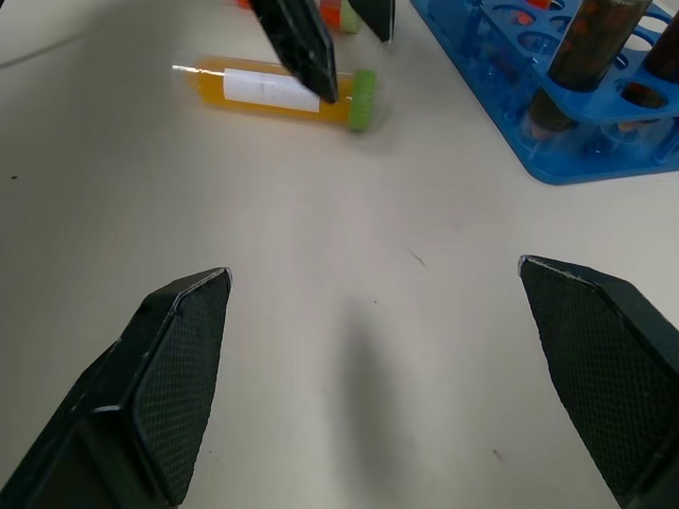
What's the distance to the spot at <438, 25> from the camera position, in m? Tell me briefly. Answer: Close to 0.314 meters.
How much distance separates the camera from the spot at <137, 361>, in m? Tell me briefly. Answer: It's 0.060 meters away.
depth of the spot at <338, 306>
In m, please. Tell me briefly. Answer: About 0.172 meters.
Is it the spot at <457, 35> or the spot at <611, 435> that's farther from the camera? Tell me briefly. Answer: That would be the spot at <457, 35>.
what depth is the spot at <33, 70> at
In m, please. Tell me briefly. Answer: Close to 0.248 meters.
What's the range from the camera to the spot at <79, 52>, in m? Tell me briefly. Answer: Its depth is about 0.265 meters.
